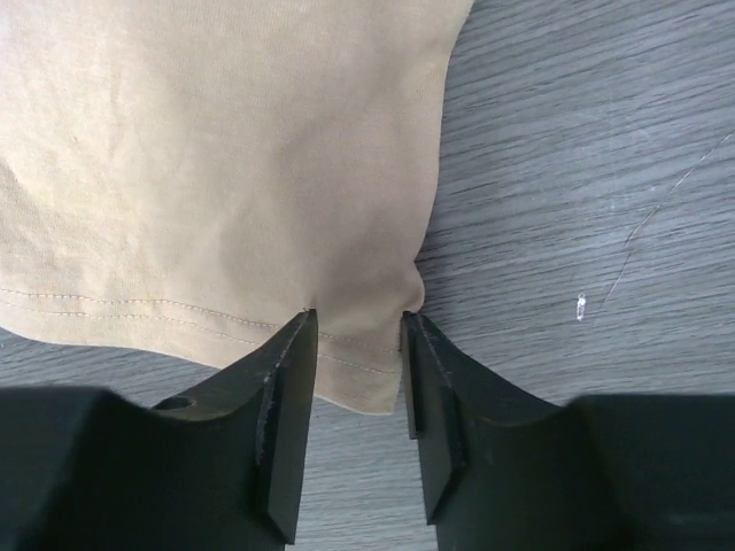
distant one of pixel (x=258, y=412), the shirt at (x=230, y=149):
shirt at (x=230, y=149)
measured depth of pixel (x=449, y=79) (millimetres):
132
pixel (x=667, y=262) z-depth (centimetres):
13.3
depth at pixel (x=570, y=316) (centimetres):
14.2
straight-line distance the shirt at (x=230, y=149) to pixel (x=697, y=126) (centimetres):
13.1
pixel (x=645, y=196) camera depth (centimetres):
12.9
